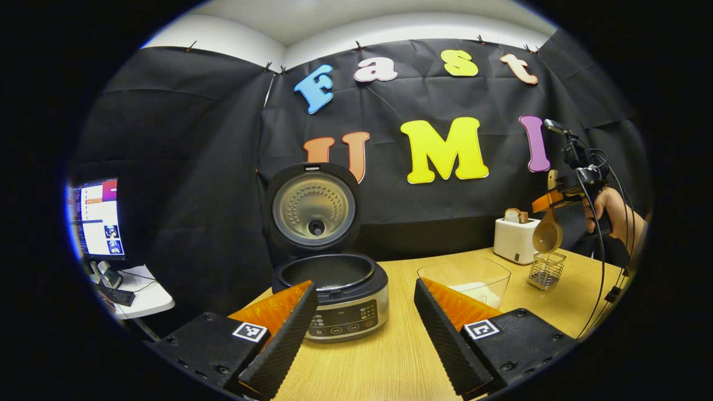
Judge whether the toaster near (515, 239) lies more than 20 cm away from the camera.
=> Yes
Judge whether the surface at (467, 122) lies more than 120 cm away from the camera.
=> No
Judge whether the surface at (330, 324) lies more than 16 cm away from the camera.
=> Yes
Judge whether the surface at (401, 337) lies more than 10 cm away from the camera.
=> Yes
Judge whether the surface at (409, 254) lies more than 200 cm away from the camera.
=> No
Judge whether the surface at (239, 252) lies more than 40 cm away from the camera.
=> Yes
